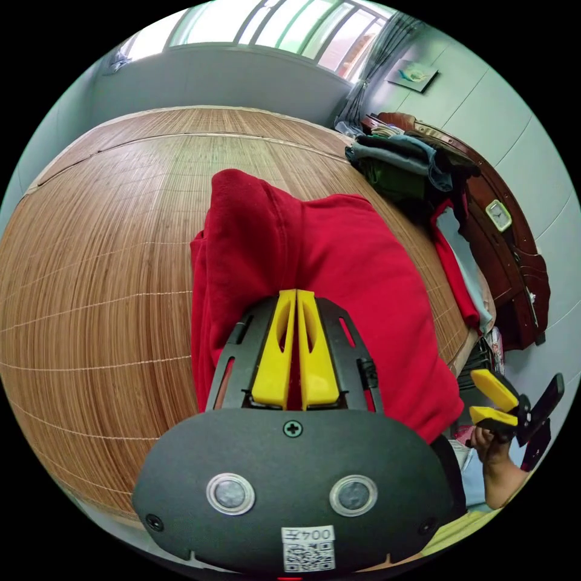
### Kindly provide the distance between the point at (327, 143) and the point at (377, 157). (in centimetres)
Around 39.8 centimetres.

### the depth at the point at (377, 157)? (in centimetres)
Around 48.3 centimetres.

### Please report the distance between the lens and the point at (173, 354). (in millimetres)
Around 144 millimetres.

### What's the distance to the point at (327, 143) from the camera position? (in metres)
Around 0.703 metres.

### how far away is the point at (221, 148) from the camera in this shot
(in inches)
Around 13.4 inches.

